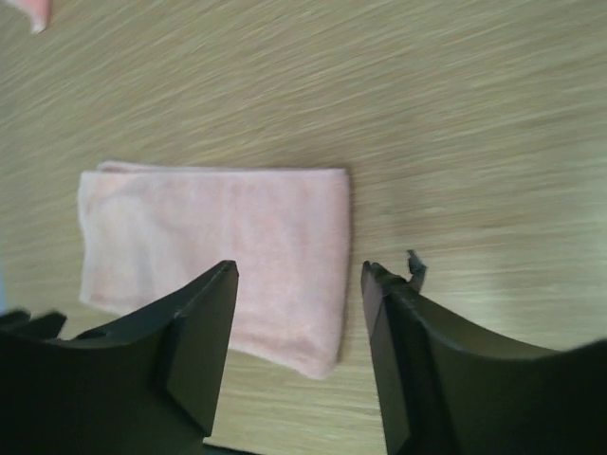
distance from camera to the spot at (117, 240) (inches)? roughly 19.3 in
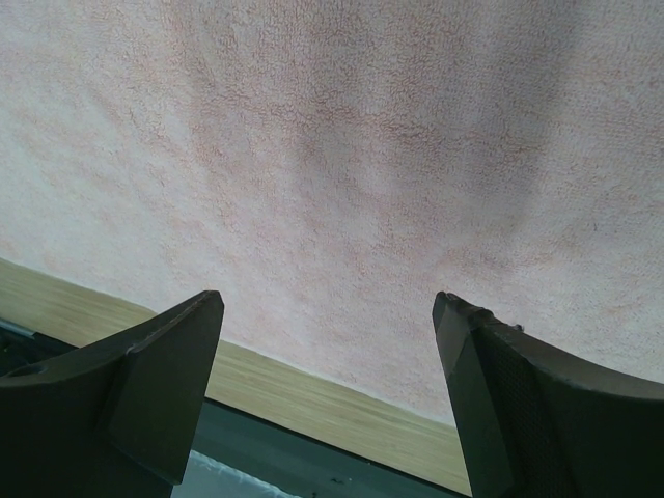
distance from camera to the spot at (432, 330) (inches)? roughly 8.5 in
